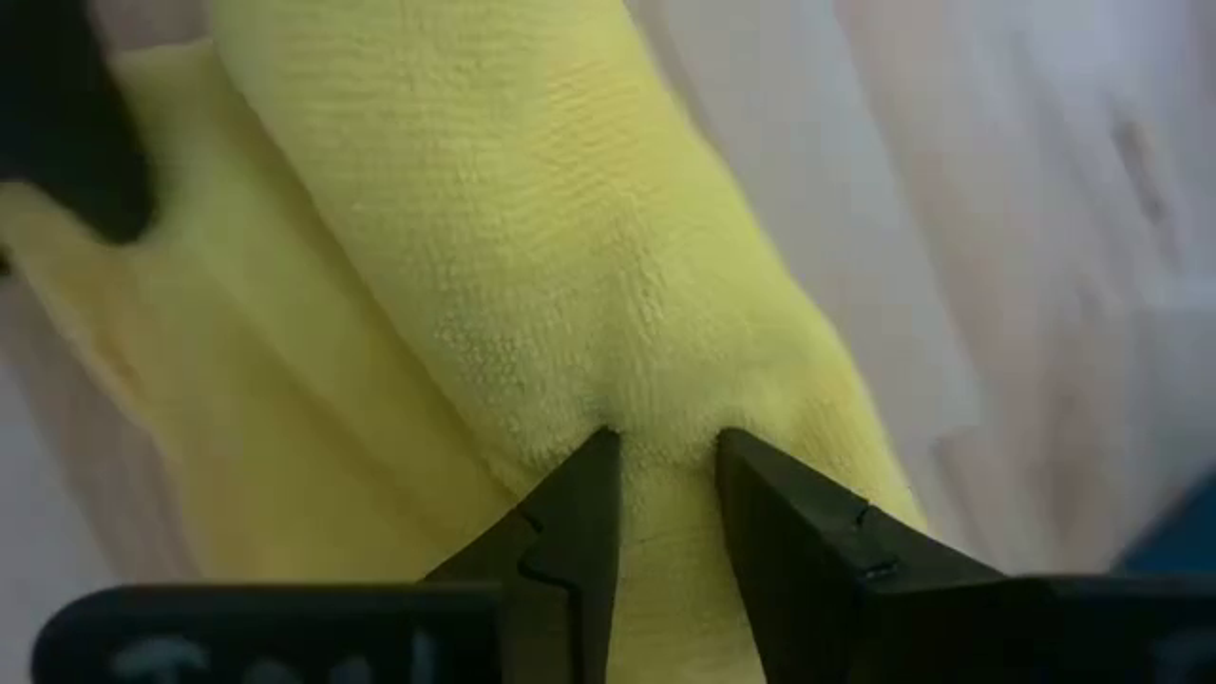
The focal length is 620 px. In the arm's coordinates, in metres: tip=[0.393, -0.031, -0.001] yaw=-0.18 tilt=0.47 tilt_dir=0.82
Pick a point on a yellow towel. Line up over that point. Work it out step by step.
Yellow towel: pixel (551, 247)
Spot straight below the gripper: (662, 448)
Offset right in the image ~ -0.019 m
Offset up in the image ~ 0.037 m
Image right, in the arm's axes = (cos(yaw), sin(yaw)) = (cos(-0.18), sin(-0.18)) = (0.984, -0.179)
Image up, in the arm's axes = (-sin(yaw), cos(yaw)) = (0.179, 0.984)
Move = offset right * image right + offset up * image up = -0.019 * (0.984, -0.179) + 0.037 * (0.179, 0.984) = (-0.012, 0.040) m
Goal = tip + move = (0.393, -0.031) + (-0.012, 0.040) = (0.381, 0.009) m
Length of the move = sqrt((-0.012)**2 + 0.040**2) = 0.042 m
Lined up before the move (within 0.02 m)? 0.042 >= 0.02, so no
